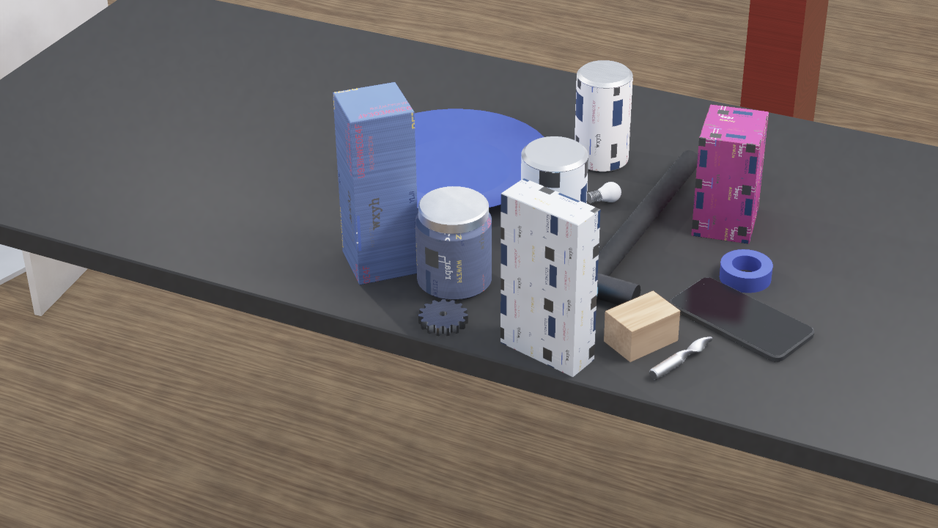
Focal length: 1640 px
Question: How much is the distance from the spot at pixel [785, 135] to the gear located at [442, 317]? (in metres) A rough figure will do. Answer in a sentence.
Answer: Going straight from the spot at pixel [785, 135] to the gear located at [442, 317] covers 0.6 meters.

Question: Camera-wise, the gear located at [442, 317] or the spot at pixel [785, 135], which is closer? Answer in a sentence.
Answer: The gear located at [442, 317] and the spot at pixel [785, 135] differ in depth, and the closer of them is the gear located at [442, 317].

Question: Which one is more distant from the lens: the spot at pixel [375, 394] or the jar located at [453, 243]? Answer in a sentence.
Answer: Between the spot at pixel [375, 394] and the jar located at [453, 243], the object deeper in the scene is the spot at pixel [375, 394].

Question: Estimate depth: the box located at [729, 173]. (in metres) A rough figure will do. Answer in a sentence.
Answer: The estimated depth of the box located at [729, 173] from the camera is 1.8 meters.

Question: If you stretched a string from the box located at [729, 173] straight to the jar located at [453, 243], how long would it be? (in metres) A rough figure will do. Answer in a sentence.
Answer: The estimated distance from the jar located at [453, 243] to the box located at [729, 173] is 0.3 meters.

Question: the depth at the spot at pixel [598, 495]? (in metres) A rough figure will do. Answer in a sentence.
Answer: From the lens, the spot at pixel [598, 495] is about 2.5 meters away.

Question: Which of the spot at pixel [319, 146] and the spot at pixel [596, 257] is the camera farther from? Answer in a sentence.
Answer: Of the spot at pixel [319, 146] and the spot at pixel [596, 257], the one with the larger depth is the spot at pixel [319, 146].

